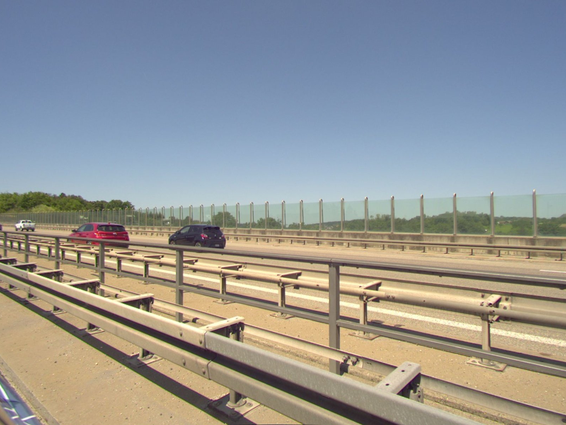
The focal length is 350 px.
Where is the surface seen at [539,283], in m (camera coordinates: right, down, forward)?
(7.23, 1.94, 10.01)

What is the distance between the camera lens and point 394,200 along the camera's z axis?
24.1 m

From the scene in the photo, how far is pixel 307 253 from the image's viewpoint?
2147 cm

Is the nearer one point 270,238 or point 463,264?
point 463,264

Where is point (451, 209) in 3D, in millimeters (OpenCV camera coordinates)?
(10309, -176, 21666)

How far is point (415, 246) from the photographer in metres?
21.9

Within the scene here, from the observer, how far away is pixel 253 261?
1498 cm

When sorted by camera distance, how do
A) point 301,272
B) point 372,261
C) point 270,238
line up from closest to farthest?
point 301,272, point 372,261, point 270,238

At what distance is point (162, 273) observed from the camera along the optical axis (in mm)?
10216

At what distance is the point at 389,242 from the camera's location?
23.0m

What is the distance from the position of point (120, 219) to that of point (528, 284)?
171 feet

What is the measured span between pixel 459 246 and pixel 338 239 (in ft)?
28.1

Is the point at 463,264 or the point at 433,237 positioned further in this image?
the point at 433,237

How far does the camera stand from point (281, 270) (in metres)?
12.0

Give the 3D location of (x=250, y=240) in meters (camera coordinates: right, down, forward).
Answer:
(-1.55, 1.31, 17.14)

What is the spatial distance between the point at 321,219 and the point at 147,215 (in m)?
27.8

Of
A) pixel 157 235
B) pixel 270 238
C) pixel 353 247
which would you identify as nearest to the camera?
pixel 157 235

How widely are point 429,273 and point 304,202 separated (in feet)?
60.3

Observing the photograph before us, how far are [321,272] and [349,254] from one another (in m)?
10.4

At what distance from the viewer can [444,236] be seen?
21.9m

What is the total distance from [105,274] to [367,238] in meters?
19.2

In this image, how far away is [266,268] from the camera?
486 inches
